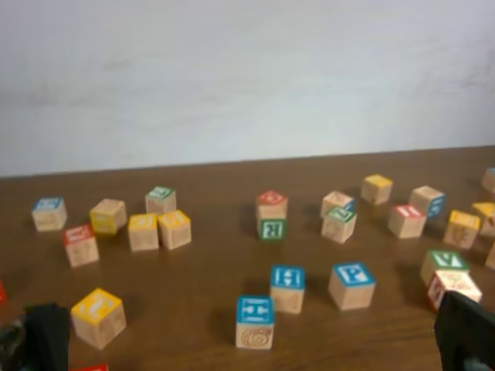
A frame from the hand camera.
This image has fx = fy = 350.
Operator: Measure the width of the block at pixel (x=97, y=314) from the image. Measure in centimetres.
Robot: 4.5 centimetres
